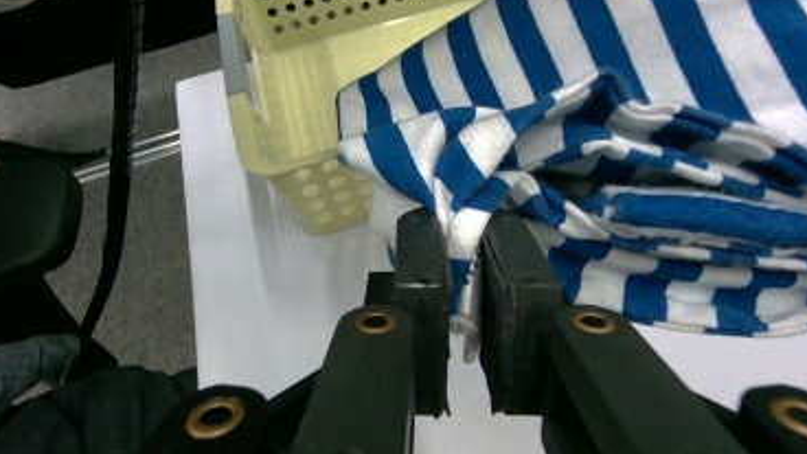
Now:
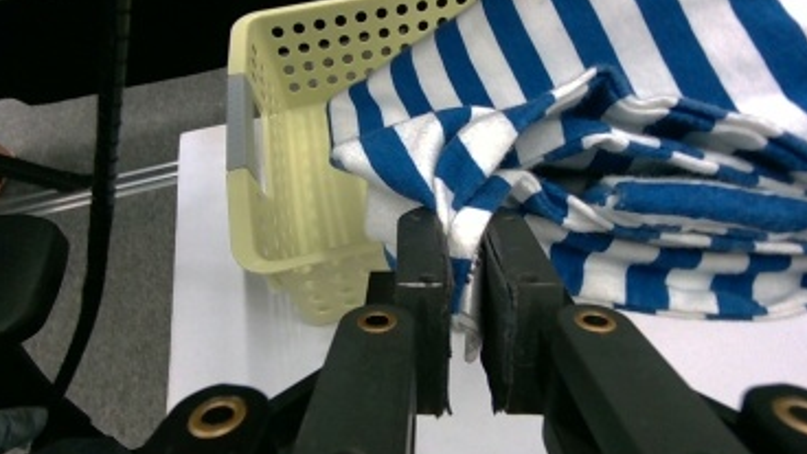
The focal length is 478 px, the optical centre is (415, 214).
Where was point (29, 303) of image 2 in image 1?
[59, 233]
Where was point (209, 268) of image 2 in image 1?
[216, 198]
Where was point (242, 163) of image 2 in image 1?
[240, 89]
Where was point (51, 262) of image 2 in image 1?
[72, 199]
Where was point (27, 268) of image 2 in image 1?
[52, 204]
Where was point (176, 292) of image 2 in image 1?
[188, 220]
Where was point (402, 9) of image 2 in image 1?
out of view
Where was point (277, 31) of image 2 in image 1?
out of view
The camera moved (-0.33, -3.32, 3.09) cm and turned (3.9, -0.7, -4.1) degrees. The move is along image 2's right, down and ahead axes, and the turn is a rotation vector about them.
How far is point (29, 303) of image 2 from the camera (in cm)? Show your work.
Same point in image 1: (59, 233)
Lens distortion: small
Corrected for the turn = (59, 233) rotated by (-3.9, 0.7, 4.1) degrees = (65, 240)
Shift in y = 240 − 303 = -63 px
Pixels from centre = 240 − 214 = 26 px
Depth = (focal length × move down − pixels from centre × move ahead) / shift = (478 × (-3.32) − 26 × 3.09) / (-63) = (-1586.96 − 80.34) / (-63) = -1667.3 / (-63) = 26.5 cm
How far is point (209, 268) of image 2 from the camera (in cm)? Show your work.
Same point in image 1: (216, 198)
Lens distortion: small
Corrected for the turn = (216, 198) rotated by (-3.9, 0.7, 4.1) degrees = (223, 217)
Shift in y = 217 − 268 = -51 px
Pixels from centre = 217 − 214 = 3 px
Depth = (focal length × move down − pixels from centre × move ahead) / shift = (478 × (-3.32) − 3 × 3.09) / (-51) = (-1586.96 − 9.27) / (-51) = -1596.23 / (-51) = 31.3 cm
